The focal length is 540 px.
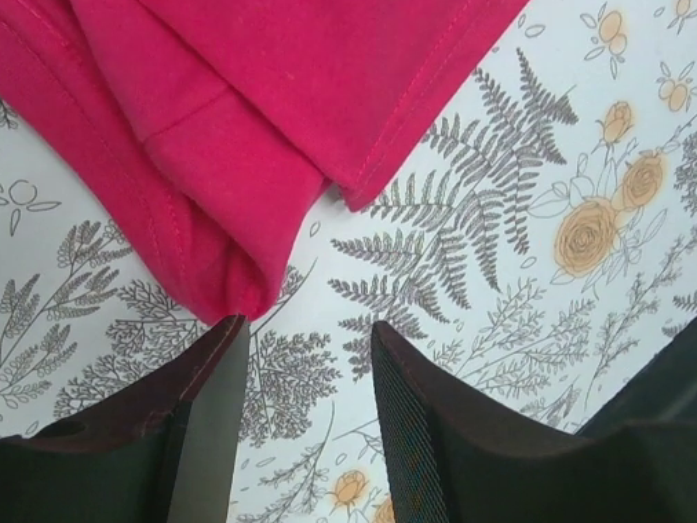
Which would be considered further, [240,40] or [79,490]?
[240,40]

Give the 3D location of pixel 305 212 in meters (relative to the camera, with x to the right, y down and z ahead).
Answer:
(-0.015, -0.017, 0.183)

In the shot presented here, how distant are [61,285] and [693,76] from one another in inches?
11.83

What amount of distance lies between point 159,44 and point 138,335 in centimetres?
10.5

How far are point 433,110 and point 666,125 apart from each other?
142 millimetres

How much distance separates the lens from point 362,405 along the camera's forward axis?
0.844ft

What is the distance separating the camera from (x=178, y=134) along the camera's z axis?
0.158m

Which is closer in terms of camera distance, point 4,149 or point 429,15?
point 4,149

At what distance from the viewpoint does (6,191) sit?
6.49 inches

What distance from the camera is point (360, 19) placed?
173 millimetres

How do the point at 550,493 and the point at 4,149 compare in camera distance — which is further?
the point at 4,149

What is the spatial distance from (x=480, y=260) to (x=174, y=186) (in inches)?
5.83

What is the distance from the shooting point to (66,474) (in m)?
0.043

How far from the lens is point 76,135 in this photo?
0.161m

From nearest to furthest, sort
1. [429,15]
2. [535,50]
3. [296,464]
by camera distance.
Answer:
[429,15]
[535,50]
[296,464]

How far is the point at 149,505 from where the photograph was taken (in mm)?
61

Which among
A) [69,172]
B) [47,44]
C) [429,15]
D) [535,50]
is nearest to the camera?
[47,44]

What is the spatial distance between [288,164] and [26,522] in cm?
14.7

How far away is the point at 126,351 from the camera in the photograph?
200 mm

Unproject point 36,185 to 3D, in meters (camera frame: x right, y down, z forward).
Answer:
(-0.101, -0.025, 0.168)

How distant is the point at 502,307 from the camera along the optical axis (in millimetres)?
273

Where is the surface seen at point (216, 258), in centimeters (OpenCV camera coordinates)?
(-4.5, -0.1, 18.0)

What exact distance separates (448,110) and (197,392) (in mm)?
170
